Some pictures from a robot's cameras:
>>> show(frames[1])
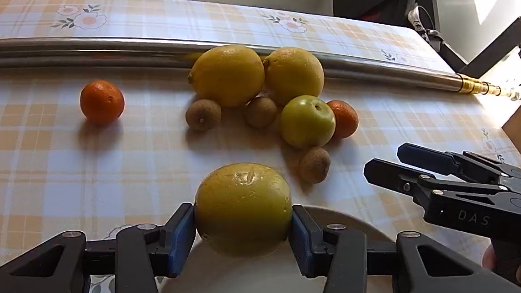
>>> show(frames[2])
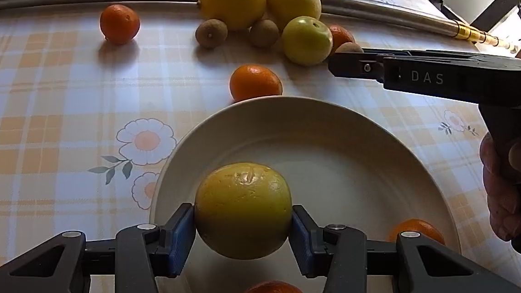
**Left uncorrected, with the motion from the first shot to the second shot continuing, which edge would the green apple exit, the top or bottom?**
Top

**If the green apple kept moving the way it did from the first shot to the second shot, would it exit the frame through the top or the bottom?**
The top

